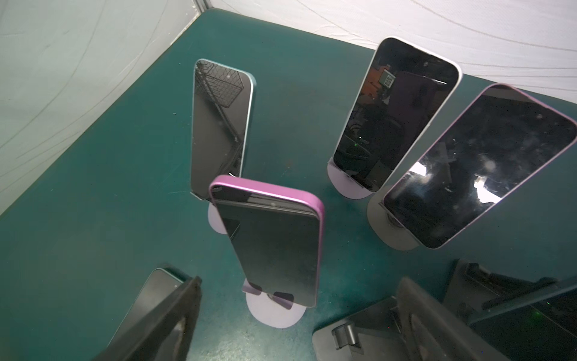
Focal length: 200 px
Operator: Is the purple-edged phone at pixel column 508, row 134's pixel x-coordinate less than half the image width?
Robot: no
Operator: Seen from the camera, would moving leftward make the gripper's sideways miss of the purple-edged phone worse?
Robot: yes
